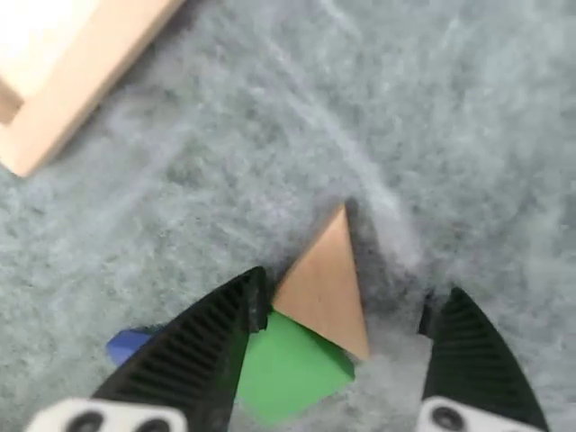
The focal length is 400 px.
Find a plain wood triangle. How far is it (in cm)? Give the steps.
Position in the image: (319, 287)
Endpoints: (275, 295), (357, 281)
Span in the image = √((357 − 275)² + (295 − 281)²) = 83 px
Actual span ≈ 2.4 cm
Depth = focal length × actual span / span in the image = 400 × 2.4 / 83 = 11.6 cm
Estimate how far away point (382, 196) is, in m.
0.11
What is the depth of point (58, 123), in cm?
9.5
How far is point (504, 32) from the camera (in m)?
0.09
